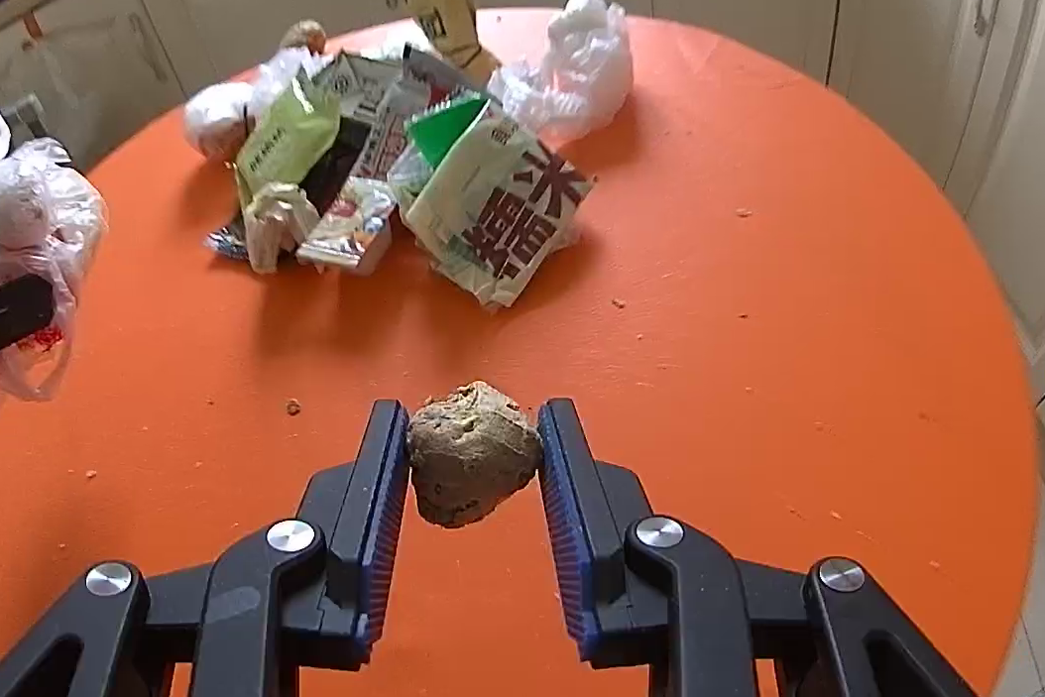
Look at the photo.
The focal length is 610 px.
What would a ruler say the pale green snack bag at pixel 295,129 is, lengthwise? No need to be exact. roughly 7 cm
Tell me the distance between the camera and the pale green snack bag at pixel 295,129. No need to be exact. roughly 30 cm
